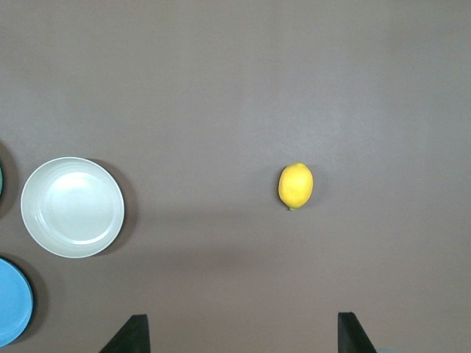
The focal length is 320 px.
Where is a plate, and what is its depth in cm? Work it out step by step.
Pixel: (72, 198)
Edge pixels: (21, 207), (124, 207)
Size in pixels = 124 - 21 = 103 px
Real size ≈ 19.6 cm
Distance from the camera = focal length × real size / size in pixels = 320 × 19.6 / 103 = 60.9 cm
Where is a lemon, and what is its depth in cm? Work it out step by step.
Pixel: (295, 184)
Edge pixels: (295, 163), (295, 208)
Size in pixels = 208 - 163 = 45 px
Real size ≈ 8.6 cm
Distance from the camera = focal length × real size / size in pixels = 320 × 8.6 / 45 = 61.2 cm
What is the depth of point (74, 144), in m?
0.632
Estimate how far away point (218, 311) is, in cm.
67.5
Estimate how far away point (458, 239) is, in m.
0.669
